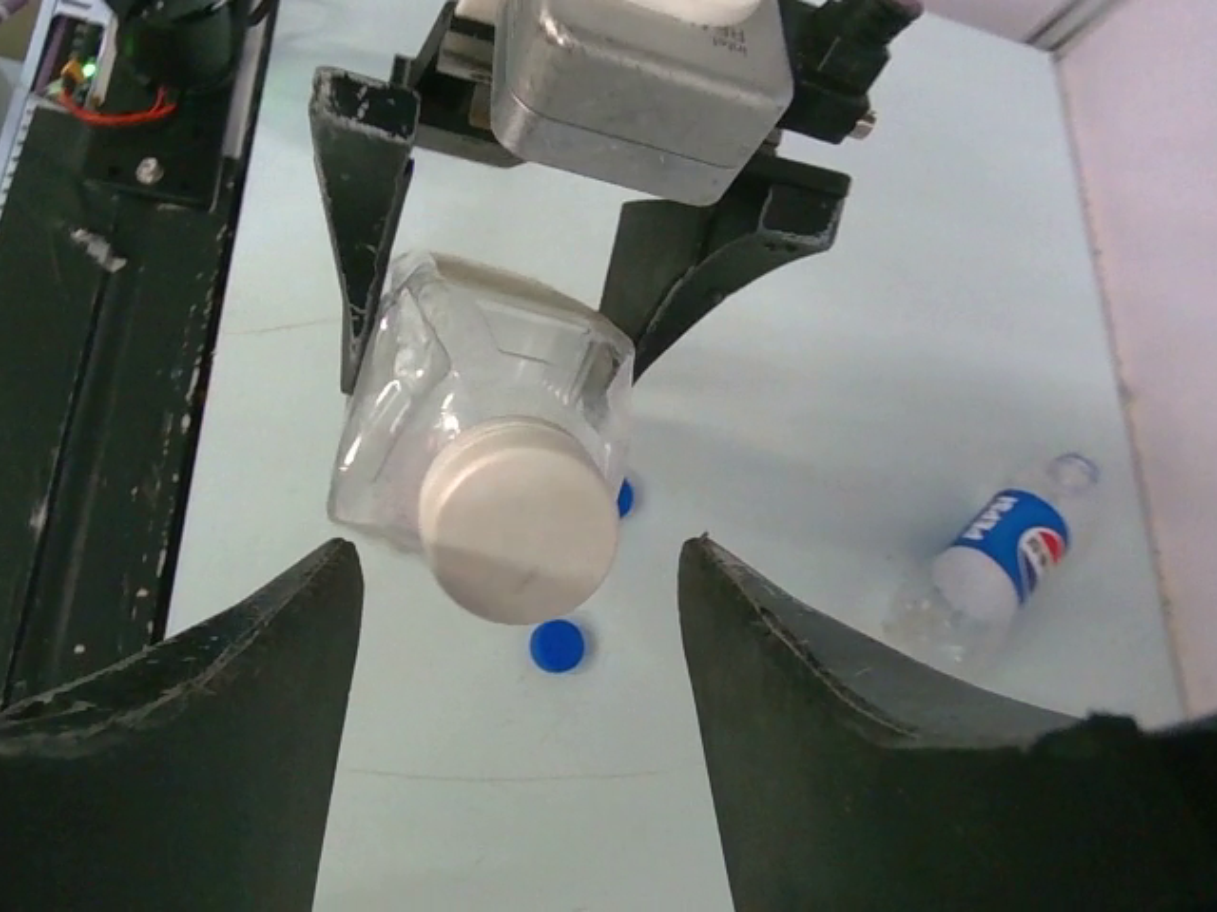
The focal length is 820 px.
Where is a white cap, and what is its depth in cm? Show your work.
Pixel: (521, 542)
Edges: (456, 441), (576, 607)
Apparent size = sqrt((576 - 456)^2 + (607 - 441)^2) = 205 px
Physical size ≈ 4.2 cm
Distance = focal length * physical size / apparent size = 820 * 4.2 / 205 = 16.8 cm
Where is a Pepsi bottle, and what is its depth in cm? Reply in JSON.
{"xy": [1008, 551], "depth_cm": 52.7}
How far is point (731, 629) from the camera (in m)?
0.107
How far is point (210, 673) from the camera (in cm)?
8.6
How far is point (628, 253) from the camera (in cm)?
26.4
